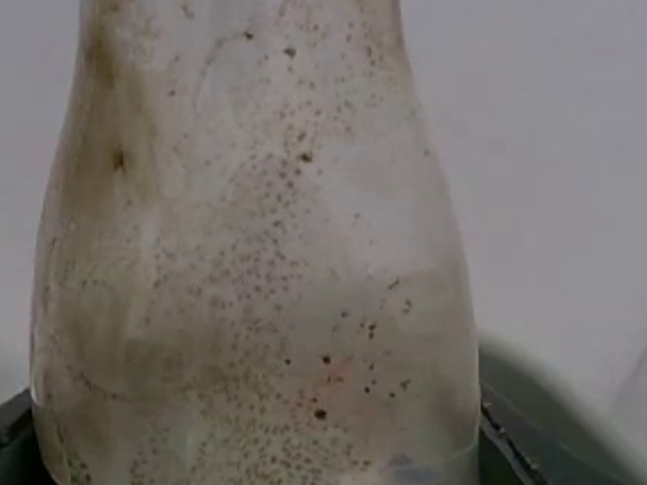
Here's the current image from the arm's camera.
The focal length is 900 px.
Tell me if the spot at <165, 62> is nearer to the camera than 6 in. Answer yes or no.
yes
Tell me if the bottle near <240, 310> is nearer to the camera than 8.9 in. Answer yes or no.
yes
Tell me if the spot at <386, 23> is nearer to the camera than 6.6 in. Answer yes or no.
yes
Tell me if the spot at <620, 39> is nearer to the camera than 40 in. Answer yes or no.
yes
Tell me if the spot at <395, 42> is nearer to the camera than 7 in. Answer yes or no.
yes
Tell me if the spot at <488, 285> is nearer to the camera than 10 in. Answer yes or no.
no
